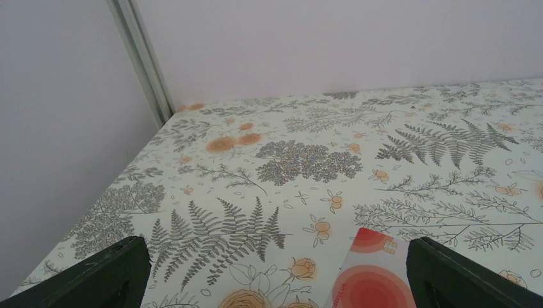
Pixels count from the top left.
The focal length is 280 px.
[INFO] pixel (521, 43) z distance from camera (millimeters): 403
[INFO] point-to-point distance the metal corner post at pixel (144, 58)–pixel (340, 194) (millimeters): 390
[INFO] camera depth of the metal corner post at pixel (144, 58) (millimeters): 458
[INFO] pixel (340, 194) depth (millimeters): 275
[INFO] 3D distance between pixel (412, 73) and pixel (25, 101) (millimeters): 515
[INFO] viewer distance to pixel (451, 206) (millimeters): 246
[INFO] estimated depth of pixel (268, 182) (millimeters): 306
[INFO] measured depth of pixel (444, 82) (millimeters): 449
